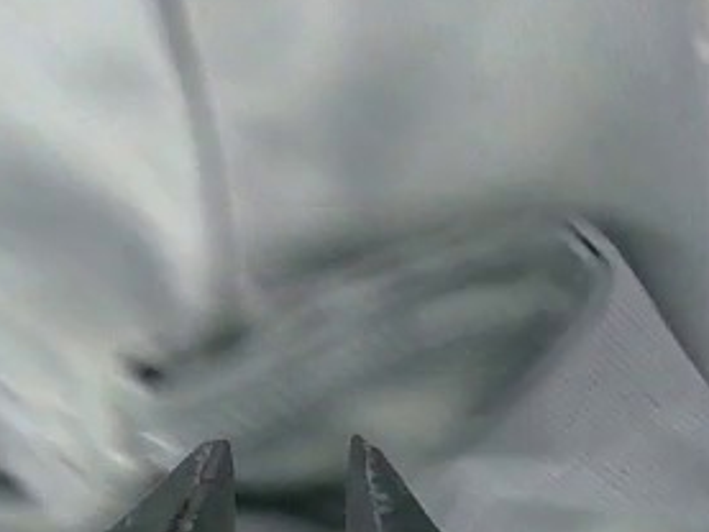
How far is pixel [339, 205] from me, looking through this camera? Somewhere near 18.3 centimetres.
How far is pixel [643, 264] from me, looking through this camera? Somewhere near 17.1 centimetres.
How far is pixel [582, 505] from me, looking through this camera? Somewhere near 19.1 centimetres.
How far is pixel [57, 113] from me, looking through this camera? Somewhere near 19.9 centimetres.
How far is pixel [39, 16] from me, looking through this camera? Somewhere near 19.1 centimetres.
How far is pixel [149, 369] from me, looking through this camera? Somewhere near 21.0 centimetres.
